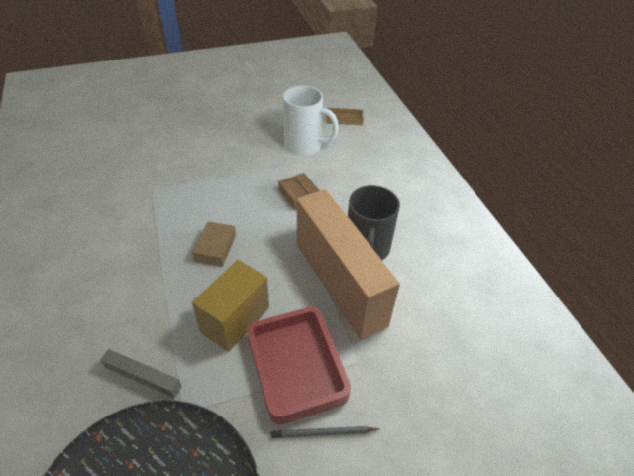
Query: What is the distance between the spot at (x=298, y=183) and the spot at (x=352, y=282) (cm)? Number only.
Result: 29.5
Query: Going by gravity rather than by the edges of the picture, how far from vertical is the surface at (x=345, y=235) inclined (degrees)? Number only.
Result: 90
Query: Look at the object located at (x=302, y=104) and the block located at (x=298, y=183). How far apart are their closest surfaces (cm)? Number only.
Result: 7.8
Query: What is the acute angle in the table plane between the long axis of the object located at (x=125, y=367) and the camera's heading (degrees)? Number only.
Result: 70
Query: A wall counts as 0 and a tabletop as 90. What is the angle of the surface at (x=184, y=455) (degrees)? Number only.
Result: 90
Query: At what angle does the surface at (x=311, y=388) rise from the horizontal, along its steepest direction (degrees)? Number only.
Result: 0
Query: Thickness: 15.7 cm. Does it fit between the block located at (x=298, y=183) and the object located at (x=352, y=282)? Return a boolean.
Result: false
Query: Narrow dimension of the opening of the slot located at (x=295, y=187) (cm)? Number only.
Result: 2.6
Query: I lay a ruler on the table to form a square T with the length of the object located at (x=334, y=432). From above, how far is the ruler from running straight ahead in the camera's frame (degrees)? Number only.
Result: 4
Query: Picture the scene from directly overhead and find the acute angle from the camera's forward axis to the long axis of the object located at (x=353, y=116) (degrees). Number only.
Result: 89
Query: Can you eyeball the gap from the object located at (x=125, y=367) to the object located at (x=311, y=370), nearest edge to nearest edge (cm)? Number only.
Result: 9.7
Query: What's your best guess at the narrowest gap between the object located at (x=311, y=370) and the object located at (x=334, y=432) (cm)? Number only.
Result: 0.8
